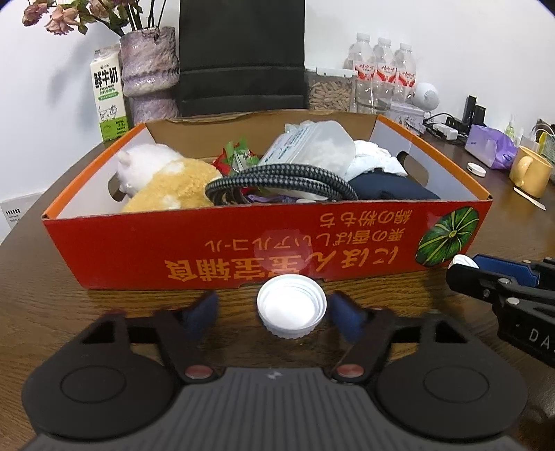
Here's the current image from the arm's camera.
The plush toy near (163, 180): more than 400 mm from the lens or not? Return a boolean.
False
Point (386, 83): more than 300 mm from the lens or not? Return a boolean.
True
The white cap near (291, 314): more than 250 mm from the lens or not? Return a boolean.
False
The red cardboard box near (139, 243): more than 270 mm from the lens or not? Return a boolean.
False
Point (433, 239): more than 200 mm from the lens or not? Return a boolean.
False
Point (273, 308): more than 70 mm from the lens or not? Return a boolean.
True
